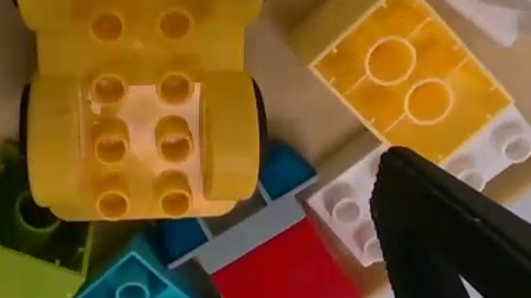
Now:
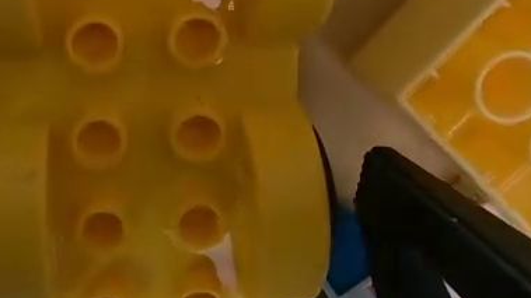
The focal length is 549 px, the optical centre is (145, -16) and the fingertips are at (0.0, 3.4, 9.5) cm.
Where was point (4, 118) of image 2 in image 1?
[47, 74]
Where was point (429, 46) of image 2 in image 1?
[334, 31]
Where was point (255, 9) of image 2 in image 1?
[211, 6]
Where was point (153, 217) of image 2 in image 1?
[145, 141]
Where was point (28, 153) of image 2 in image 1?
[62, 98]
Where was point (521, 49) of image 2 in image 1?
[397, 35]
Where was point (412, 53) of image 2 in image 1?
[324, 35]
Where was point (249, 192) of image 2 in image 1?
[208, 126]
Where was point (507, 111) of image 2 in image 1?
[388, 77]
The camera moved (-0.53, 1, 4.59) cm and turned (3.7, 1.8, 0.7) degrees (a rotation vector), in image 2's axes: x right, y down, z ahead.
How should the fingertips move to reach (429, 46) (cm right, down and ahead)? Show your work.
Match in image 1: (334, 31)
Lens distortion: small
With the camera's turn undone = (334, 31) rotated by (-3.7, -1.8, -0.7) degrees = (317, 64)
Disparity in x = 317 − 429 = -112 px
Pixels from centre = 317 − 145 = 172 px
Depth = (focal length × move right − pixels from centre × move ahead) ÷ disparity = (549 × (-0.53) − 172 × 4.59) ÷ (-112) = (-290.97 − 789.48) ÷ (-112) = -1080.45 ÷ (-112) = 9.6 cm
Right of the camera = (x − centre x) × depth ÷ focal length = (429 − 145) × 9.6 ÷ 549 = 5.0 cm
Down from the camera = (y − centre y) × depth ÷ focal length = (46 − (-16)) × 9.6 ÷ 549 = 1.1 cm
From the fingertips = (right, down, depth) − fingertips = (5.0, 1.1, 9.6) − (0.0, 3.4, 9.5) = (5.0, -2.3, 0.1) cm
Would the fingertips close on that exact spot? no
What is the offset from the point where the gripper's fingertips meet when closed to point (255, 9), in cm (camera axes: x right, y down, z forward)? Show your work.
Match in image 1: (211, 6)
Lens distortion: small
With the camera's turn undone = (211, 6) rotated by (-3.7, -1.8, -0.7) degrees = (194, 41)
Disparity in x = 194 − 255 = -61 px
Pixels from centre = 194 − 145 = 49 px
Depth = (focal length × move right − pixels from centre × move ahead) ÷ disparity = (549 × (-0.53) − 49 × 4.59) ÷ (-61) = (-290.97 − 224.91) ÷ (-61) = -515.88 ÷ (-61) = 8.5 cm
Right of the camera = (x − centre x) × depth ÷ focal length = (255 − 145) × 8.5 ÷ 549 = 1.7 cm
Down from the camera = (y − centre y) × depth ÷ focal length = (9 − (-16)) × 8.5 ÷ 549 = 0.4 cm
From the fingertips = (right, down, depth) − fingertips = (1.7, 0.4, 8.5) − (0.0, 3.4, 9.5) = (1.7, -3.0, -1.0) cm
Would the fingertips close on that exact spot? no
